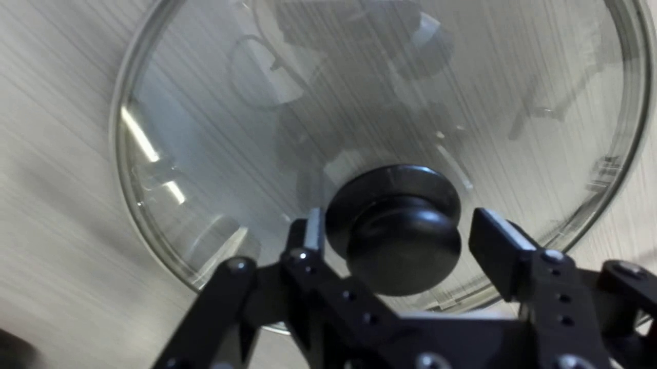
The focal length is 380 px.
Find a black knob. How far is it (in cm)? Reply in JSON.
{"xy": [393, 213], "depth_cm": 15.3}
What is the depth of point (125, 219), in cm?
19.6
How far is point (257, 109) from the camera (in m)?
0.165
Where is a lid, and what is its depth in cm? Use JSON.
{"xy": [284, 95], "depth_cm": 16.2}
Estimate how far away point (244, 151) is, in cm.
17.7
